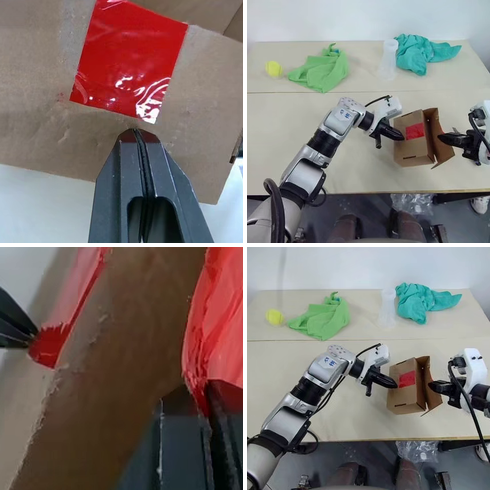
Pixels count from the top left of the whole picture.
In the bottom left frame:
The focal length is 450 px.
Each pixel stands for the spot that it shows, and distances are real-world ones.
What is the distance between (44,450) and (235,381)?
0.152ft

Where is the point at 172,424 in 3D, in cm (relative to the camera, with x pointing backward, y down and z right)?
(-7.3, 0.9, 0.8)

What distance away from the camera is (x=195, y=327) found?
0.088 m

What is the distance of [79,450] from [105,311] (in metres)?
0.034

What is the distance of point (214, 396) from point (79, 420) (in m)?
0.037

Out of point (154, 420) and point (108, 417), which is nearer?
point (154, 420)

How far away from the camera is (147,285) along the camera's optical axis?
11.5cm

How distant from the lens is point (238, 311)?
0.098m

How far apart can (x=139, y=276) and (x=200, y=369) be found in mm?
38

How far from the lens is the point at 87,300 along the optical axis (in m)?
0.111

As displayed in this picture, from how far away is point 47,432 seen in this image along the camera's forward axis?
0.104 metres

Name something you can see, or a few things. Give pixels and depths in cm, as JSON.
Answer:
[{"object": "red tape", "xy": [226, 308], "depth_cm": 9.3}]

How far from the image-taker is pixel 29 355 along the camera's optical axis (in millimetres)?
174

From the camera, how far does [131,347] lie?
0.362ft

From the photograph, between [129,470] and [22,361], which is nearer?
[129,470]

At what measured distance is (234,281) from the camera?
0.308 ft

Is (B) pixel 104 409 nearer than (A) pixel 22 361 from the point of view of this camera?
Yes

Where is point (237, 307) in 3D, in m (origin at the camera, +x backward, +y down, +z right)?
(-0.097, -0.014, 0.026)
